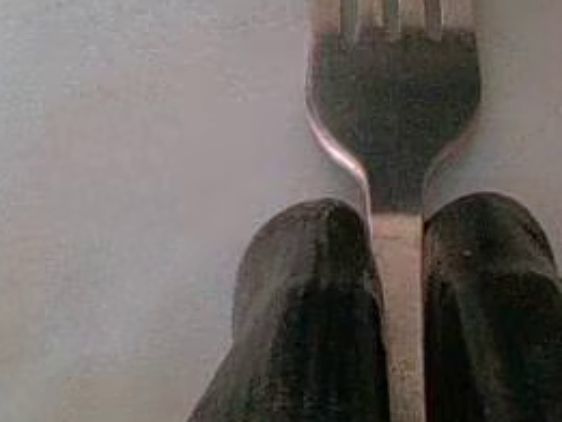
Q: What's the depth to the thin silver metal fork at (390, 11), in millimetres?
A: 119 millimetres
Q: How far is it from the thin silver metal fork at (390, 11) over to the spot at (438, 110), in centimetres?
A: 1.7 centimetres
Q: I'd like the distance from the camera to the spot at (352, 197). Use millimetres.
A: 112 millimetres
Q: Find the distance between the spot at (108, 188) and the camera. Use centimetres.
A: 11.3 centimetres
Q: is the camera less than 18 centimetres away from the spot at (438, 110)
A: yes
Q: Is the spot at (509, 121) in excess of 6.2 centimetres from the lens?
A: yes
